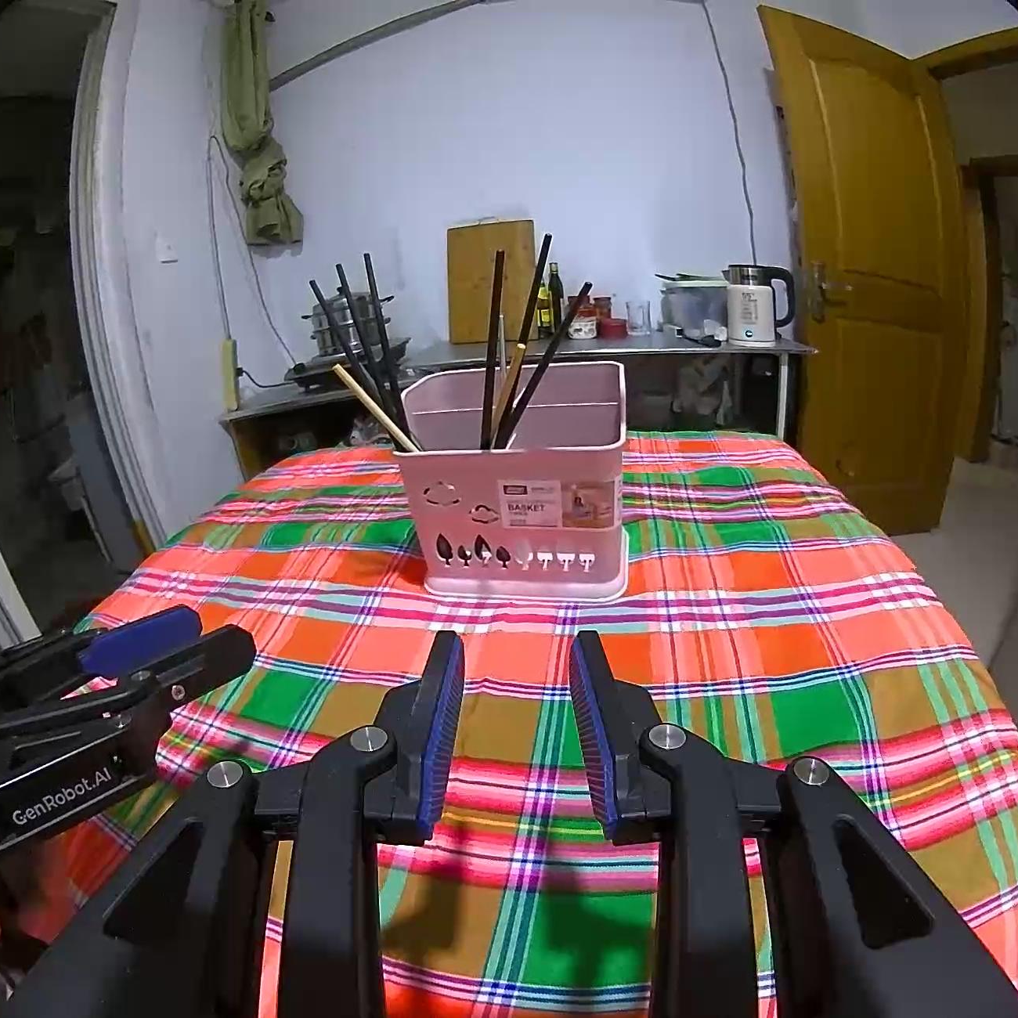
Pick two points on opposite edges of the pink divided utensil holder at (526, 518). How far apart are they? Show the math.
Actual size ≈ 13.7 cm
Opposite edges: (404, 484), (621, 480)
Size in the image = √((621 - 404)² + (484 - 480)²) = 217 px
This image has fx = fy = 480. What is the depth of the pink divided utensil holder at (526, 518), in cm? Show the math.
Distance = focal length × actual size / size in the image = 480 × 13.7 / 217 = 30.3 cm
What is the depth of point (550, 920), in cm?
13.7
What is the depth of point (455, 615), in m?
0.32
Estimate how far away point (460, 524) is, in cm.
31.5
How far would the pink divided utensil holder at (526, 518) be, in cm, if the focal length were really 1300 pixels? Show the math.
Distance = focal length × actual size / size in the image = 1300 × 13.7 / 217 = 82.1 cm
